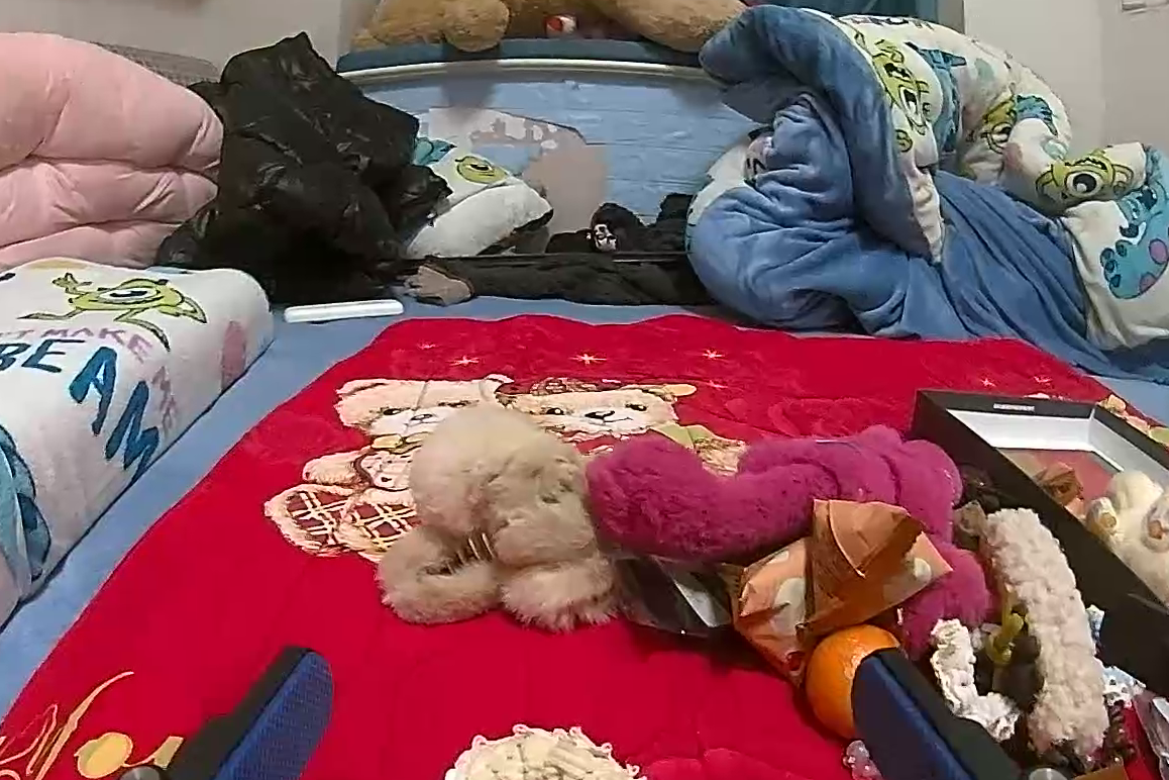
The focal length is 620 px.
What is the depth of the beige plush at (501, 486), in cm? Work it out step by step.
Physical size ≈ 7.7 cm
Opposite edges: (497, 608), (505, 406)
Size in pixels = sqrt((505 - 497)^2 + (608 - 406)^2) = 202 px
Depth = focal length * physical size / size in pixels = 620 * 7.7 / 202 = 23.6 cm
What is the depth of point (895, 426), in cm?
47.5
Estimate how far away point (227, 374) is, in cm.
50.2
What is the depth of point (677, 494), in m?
0.209
